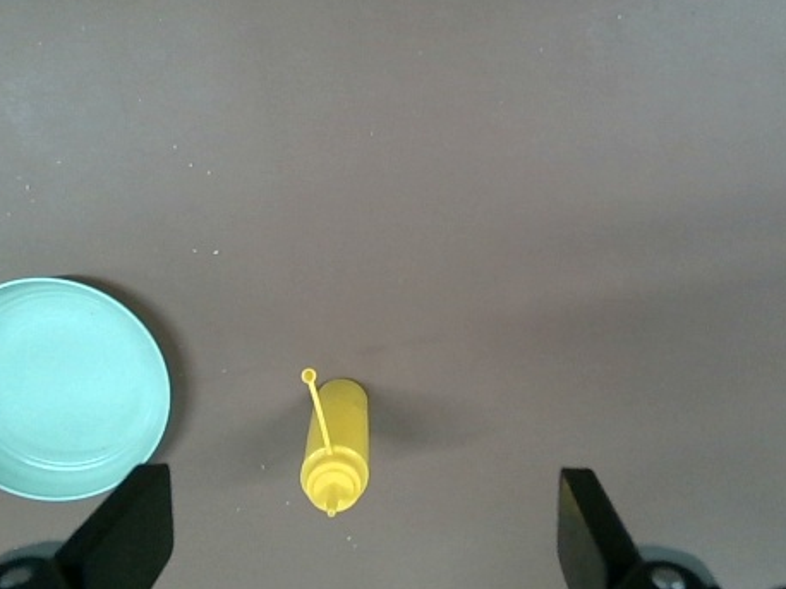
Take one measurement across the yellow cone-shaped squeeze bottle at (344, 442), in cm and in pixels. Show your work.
Actual span: about 4.4 cm
Opposite edges: (308, 442), (368, 443)
Apparent span = sqrt((368 - 308)^2 + (443 - 442)^2) = 60 px
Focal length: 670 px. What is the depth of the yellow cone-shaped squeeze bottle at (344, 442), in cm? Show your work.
Depth = focal length * actual span / apparent span = 670 * 4.4 / 60 = 49.1 cm
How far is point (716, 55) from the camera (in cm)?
57.4
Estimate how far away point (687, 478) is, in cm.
63.4
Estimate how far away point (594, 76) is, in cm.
56.9
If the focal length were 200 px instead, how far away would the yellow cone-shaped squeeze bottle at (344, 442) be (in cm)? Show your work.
Depth = focal length * actual span / apparent span = 200 * 4.4 / 60 = 14.7 cm
